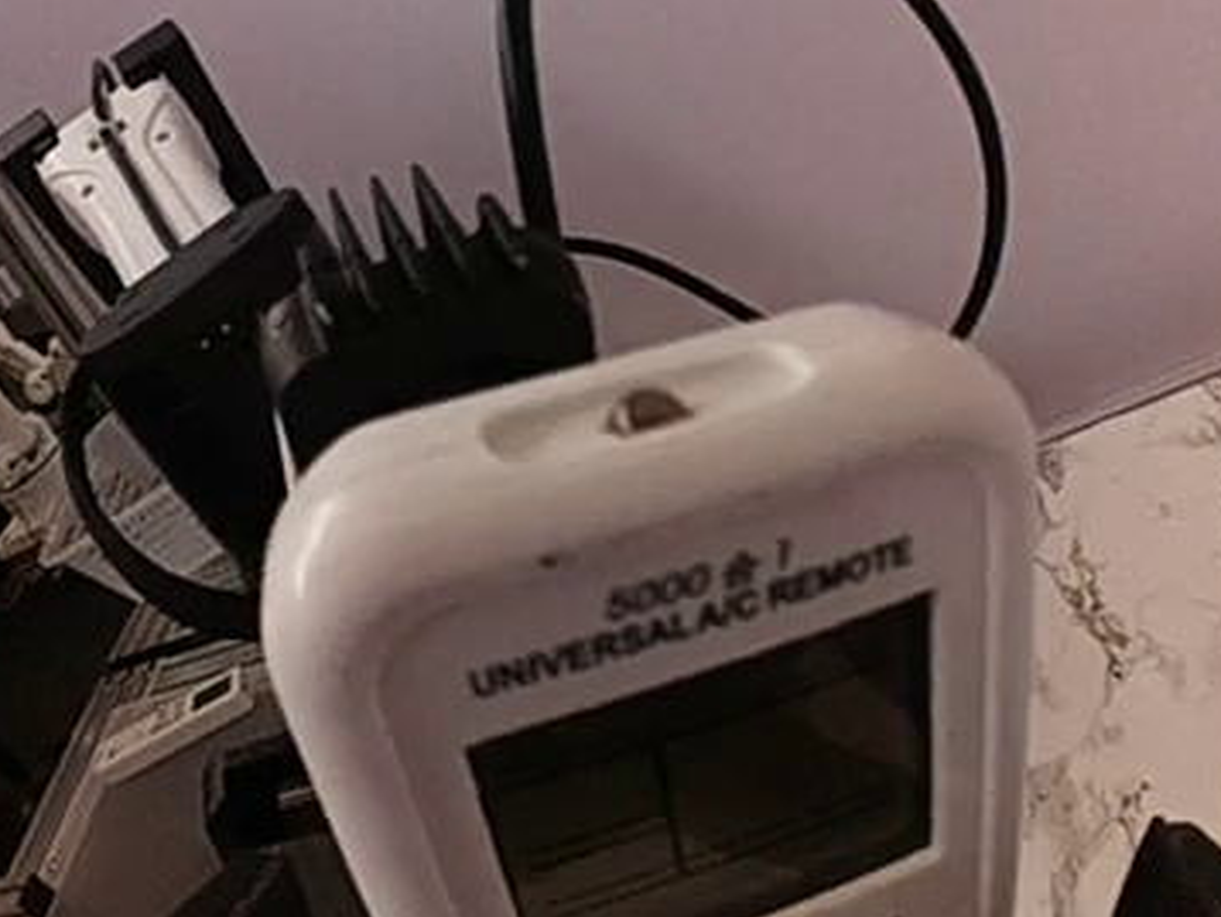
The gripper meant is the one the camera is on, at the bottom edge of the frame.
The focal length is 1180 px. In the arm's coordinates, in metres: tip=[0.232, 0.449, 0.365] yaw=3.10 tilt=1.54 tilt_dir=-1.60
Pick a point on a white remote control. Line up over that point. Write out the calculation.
White remote control: pixel (648, 641)
Spot straight below the gripper: (720, 906)
Offset right in the picture ≈ 0.011 m, after correcting for the viewing angle (in raw pixels, the point is left of the landing spot)
Offset up in the picture ≈ -0.006 m, after correcting for the viewing angle (in raw pixels, the point is above the landing spot)
Picture right, in the arm's axes = (cos(yaw), sin(yaw)) = (cos(3.10), sin(3.10)) = (-0.999, 0.042)
Picture up, in the arm's axes = (-sin(yaw), cos(yaw)) = (-0.042, -0.999)
Move = offset right × picture right + offset up × picture up = 0.011 × (-0.999, 0.042) + (-0.006) × (-0.042, -0.999) = (-0.011, 0.006) m
Goal = tip + move = (0.232, 0.449) + (-0.011, 0.006) = (0.221, 0.455) m
Length of the move = √((-0.011)² + 0.006²) = 0.013 m
Already lined up (within 0.02 m)? 0.013 < 0.02, so yes
